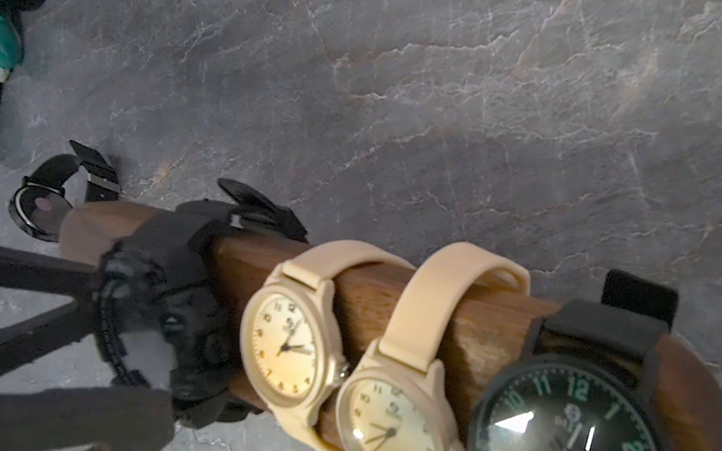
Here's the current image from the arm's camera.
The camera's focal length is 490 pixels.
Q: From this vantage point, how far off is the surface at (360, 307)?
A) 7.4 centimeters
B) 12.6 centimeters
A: B)
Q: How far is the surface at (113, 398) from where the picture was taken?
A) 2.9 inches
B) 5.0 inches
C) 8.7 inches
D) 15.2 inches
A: B)
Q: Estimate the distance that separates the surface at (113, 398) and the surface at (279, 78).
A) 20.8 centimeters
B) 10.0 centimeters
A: A)
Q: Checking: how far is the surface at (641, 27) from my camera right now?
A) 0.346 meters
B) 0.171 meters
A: B)
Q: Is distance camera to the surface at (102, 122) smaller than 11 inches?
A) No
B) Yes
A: A)
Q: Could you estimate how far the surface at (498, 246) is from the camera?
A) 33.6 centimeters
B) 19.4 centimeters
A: B)
